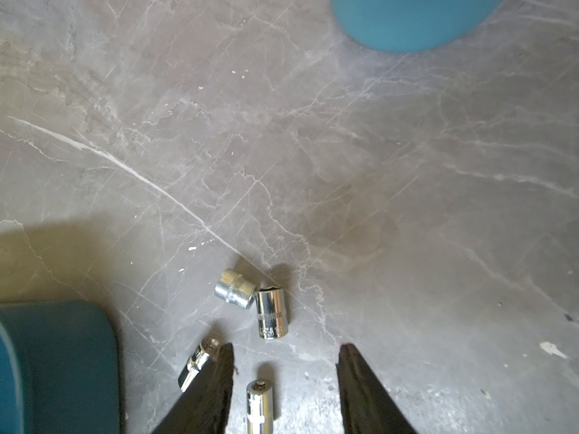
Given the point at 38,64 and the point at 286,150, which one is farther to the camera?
the point at 38,64

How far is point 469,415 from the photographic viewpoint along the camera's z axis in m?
0.13

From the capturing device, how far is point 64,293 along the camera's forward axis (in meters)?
0.21

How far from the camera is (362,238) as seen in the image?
148 mm

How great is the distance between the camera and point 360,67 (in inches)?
6.19

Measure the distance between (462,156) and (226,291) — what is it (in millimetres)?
153

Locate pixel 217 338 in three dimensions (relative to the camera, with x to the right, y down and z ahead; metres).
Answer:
(-0.050, 0.079, 0.166)

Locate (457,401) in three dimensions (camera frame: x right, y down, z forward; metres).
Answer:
(0.086, 0.090, 0.131)

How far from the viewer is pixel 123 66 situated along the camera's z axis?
21.0 cm

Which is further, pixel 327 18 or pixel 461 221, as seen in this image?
pixel 327 18

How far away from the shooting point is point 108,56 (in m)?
0.21

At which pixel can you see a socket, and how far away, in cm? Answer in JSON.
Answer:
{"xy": [259, 408], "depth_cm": 14.3}

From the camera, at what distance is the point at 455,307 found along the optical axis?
5.28 inches

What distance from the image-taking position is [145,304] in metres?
0.18

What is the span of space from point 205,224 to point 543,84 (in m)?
0.21

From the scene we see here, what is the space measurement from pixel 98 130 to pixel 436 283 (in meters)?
0.28

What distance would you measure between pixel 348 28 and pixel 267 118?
6.8 cm

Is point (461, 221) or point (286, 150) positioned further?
point (286, 150)
